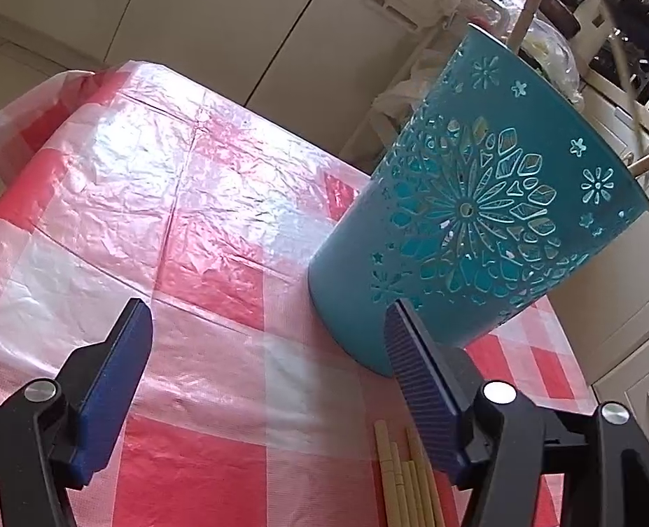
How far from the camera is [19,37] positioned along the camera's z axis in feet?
2.56

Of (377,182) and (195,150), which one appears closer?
(377,182)

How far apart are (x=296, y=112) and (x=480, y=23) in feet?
1.66

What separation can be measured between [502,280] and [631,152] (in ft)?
3.09

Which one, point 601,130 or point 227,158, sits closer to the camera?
point 227,158

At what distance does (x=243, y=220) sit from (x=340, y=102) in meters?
0.86

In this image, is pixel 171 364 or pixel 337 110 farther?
pixel 337 110

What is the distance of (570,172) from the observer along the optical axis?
0.14 m

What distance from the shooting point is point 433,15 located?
751mm

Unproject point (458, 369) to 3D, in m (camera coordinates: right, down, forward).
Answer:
(0.031, 0.025, 0.093)

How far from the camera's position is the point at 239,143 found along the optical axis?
290 mm

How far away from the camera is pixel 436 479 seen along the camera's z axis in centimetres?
20.1

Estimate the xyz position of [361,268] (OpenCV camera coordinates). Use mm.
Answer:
(18, 3, 207)

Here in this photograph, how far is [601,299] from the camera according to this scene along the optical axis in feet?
2.67

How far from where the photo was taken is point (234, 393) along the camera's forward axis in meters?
0.17

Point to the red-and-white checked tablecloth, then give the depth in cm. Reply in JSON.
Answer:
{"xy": [199, 175], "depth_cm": 24.0}

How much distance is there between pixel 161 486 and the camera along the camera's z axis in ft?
0.40

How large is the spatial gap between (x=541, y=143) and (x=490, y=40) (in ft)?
0.15

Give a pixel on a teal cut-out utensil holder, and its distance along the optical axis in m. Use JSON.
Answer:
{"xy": [472, 217], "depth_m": 0.166}
